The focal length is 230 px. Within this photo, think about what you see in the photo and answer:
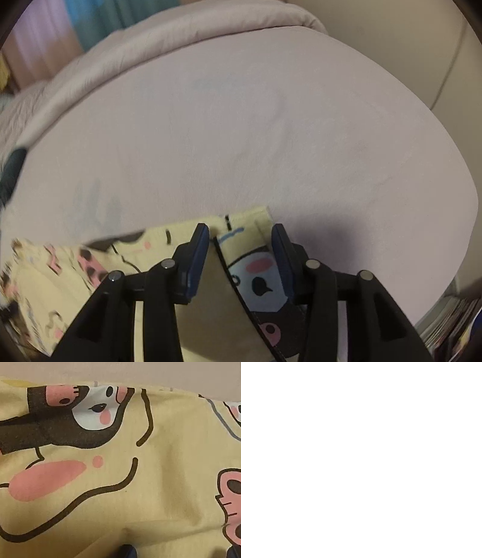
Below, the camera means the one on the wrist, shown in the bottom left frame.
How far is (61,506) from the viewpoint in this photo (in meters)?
0.113

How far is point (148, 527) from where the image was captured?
0.364ft

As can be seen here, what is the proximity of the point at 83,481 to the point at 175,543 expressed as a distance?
59 mm

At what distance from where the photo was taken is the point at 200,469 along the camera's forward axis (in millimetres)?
134

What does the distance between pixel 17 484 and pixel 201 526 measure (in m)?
0.102

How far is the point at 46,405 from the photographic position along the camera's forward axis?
12.6 cm

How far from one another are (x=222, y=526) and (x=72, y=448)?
97 millimetres

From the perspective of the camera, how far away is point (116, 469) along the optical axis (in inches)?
5.08

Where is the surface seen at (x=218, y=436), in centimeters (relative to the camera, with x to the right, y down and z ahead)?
(6.8, -1.8, 15.1)

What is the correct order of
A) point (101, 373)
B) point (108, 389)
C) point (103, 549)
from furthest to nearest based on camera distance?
point (101, 373) > point (108, 389) > point (103, 549)

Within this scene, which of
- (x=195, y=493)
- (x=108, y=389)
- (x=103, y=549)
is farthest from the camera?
(x=108, y=389)

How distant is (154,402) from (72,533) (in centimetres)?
10.0

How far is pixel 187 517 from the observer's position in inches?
4.59

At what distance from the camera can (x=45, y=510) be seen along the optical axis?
4.34 inches

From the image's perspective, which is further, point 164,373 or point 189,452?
point 164,373

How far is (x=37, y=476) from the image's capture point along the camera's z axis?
0.385 ft

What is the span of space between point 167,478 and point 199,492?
0.067 ft

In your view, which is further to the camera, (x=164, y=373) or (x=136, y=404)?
(x=164, y=373)

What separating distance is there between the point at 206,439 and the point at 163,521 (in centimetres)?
6.8

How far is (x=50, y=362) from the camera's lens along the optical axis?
0.590ft

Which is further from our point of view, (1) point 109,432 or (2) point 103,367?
(2) point 103,367

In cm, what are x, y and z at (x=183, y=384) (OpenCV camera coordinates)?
(5.2, -6.7, 18.9)

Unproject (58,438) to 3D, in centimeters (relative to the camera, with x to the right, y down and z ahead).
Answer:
(-3.6, -1.3, 13.0)
